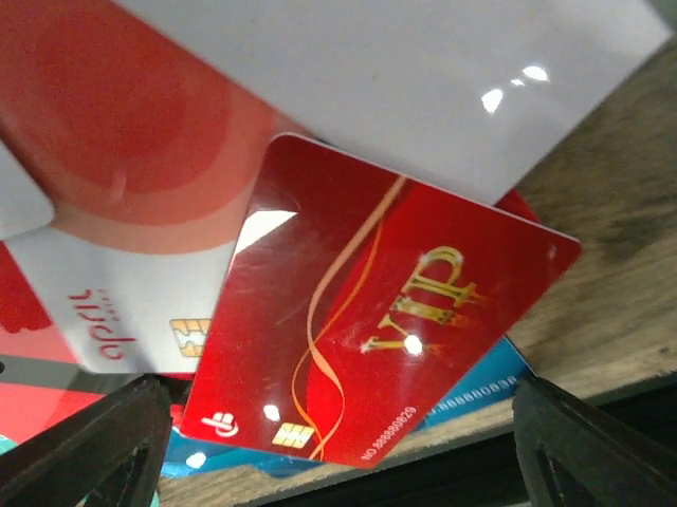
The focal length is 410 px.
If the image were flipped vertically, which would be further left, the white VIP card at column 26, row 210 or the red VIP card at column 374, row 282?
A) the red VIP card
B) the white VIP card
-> B
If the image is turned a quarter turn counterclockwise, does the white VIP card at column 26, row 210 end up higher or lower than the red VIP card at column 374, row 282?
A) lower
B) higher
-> A
